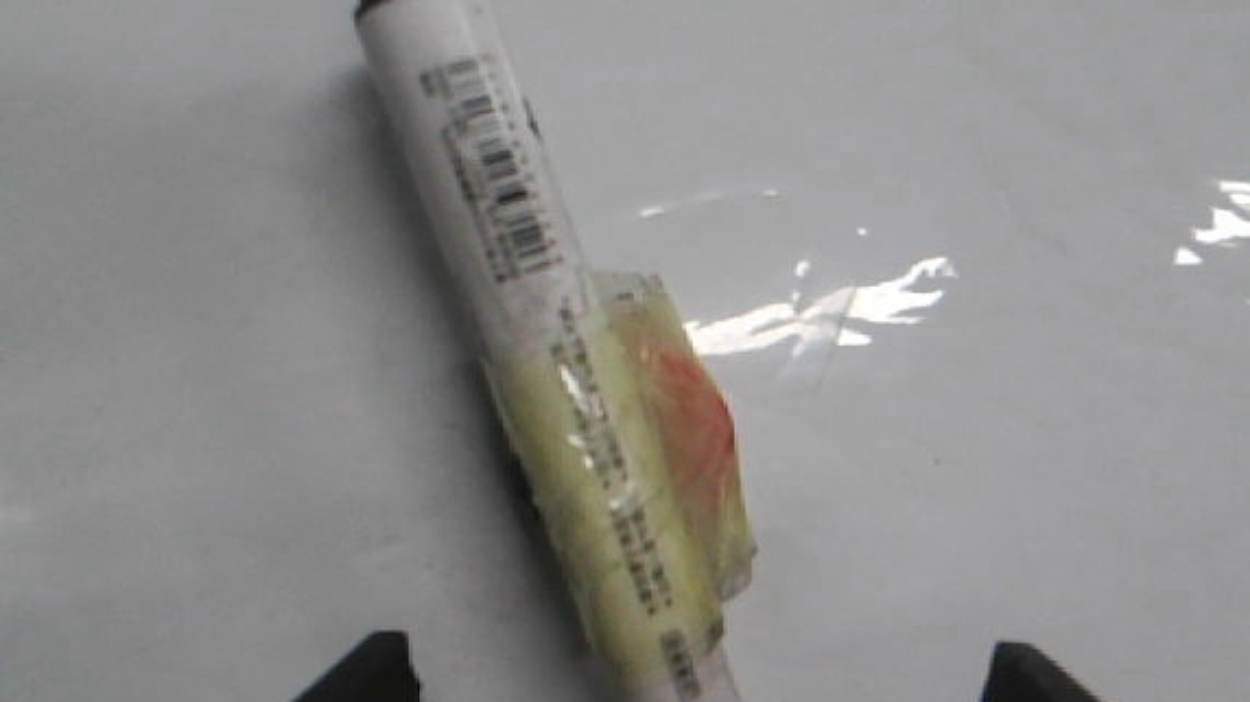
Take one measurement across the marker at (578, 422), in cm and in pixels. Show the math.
Physical size ≈ 1.7 cm
Edge pixels: (515, 448), (641, 398)
Size in the image = √((641 - 515)² + (448 - 398)²) = 136 px
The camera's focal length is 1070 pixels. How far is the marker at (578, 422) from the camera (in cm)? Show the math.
Distance from the camera = focal length × physical size / size in the image = 1070 × 1.7 / 136 = 13.4 cm
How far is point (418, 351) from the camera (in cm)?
15.2
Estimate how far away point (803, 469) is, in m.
0.163
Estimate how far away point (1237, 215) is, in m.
0.171
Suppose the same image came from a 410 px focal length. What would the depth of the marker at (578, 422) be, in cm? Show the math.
Distance from the camera = focal length × physical size / size in the image = 410 × 1.7 / 136 = 5.1 cm
